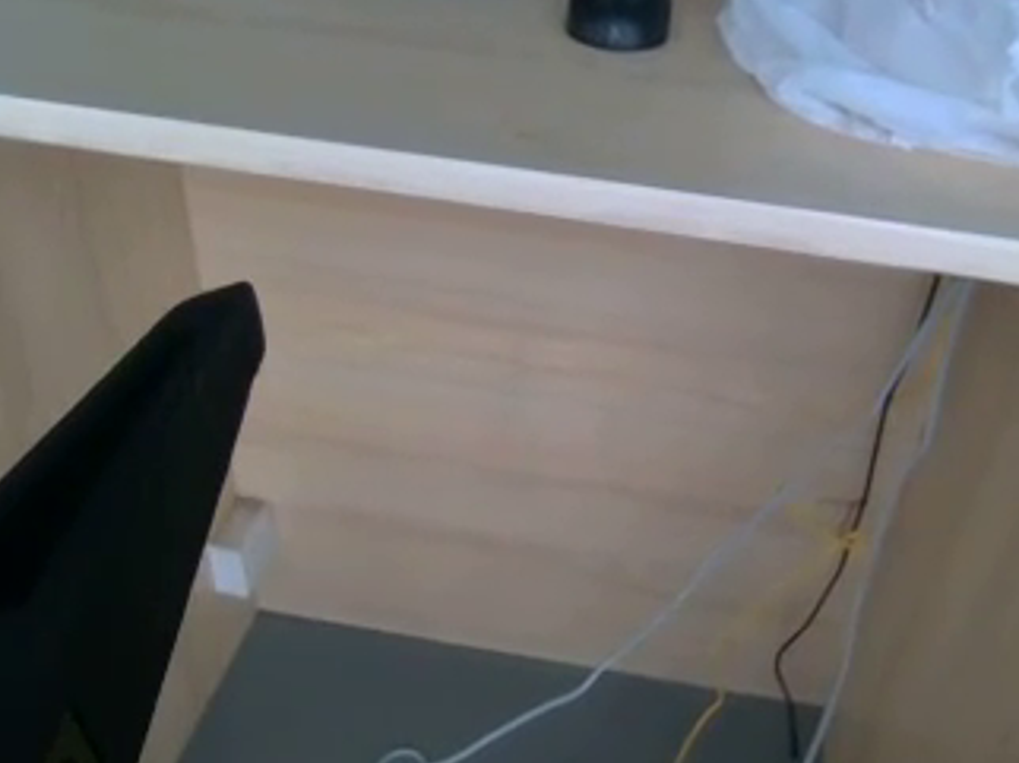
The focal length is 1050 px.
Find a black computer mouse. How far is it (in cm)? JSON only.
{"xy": [618, 4], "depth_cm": 51.2}
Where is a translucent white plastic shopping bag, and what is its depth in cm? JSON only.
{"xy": [922, 55], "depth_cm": 42.7}
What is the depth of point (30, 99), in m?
0.415
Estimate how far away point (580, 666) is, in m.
1.361
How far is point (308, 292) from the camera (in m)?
1.055
